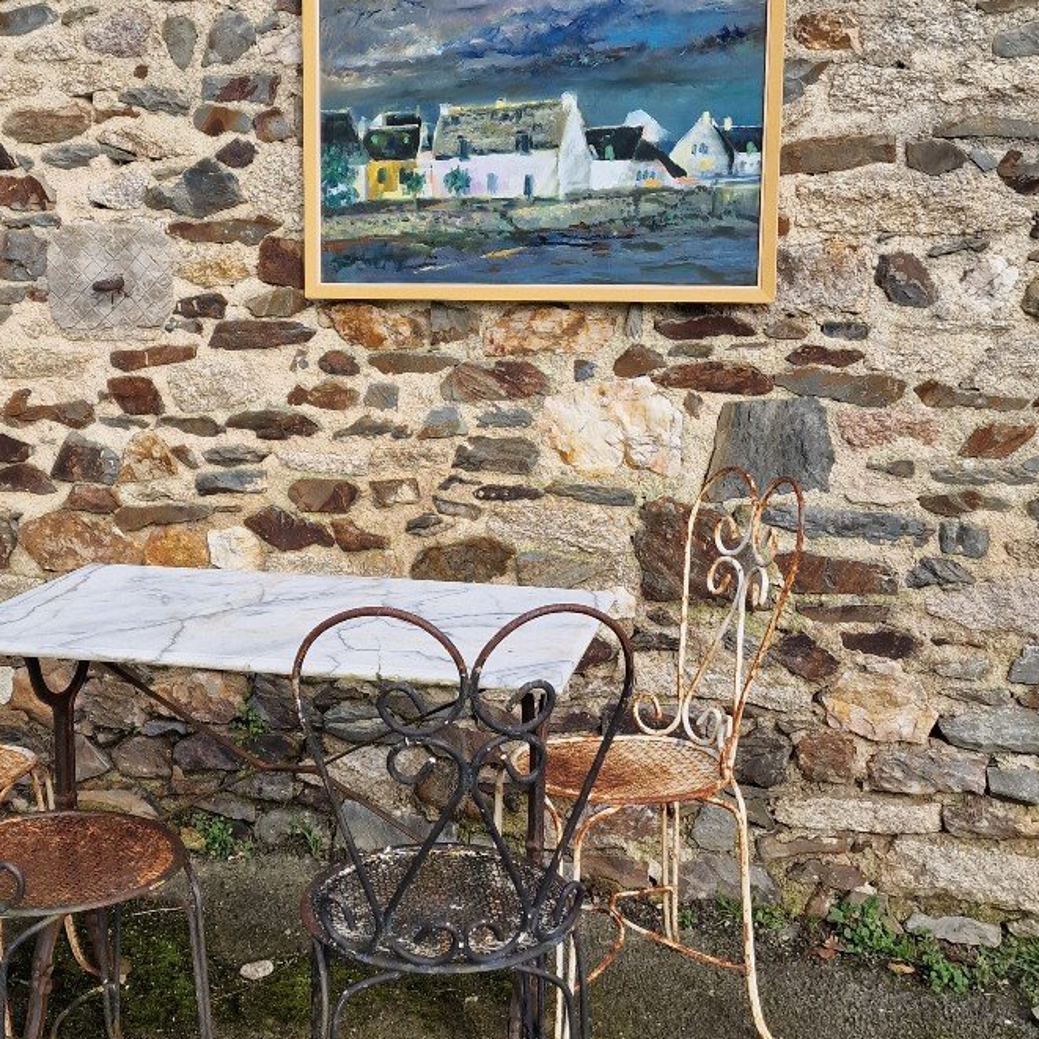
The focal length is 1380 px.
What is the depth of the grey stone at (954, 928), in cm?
266.6
